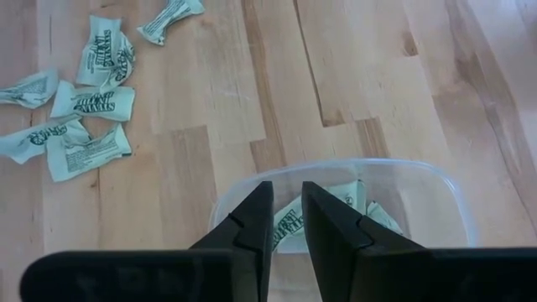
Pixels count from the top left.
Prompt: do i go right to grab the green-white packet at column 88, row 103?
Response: no

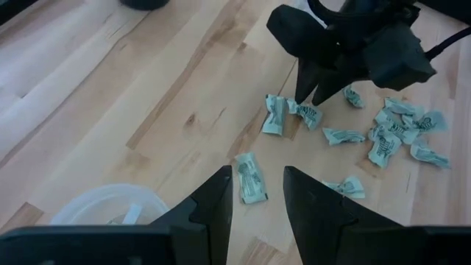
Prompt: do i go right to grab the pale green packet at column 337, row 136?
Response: yes

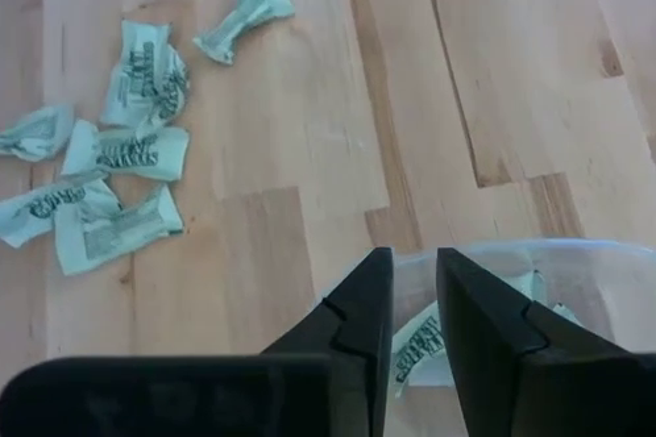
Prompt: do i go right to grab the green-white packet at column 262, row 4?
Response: no

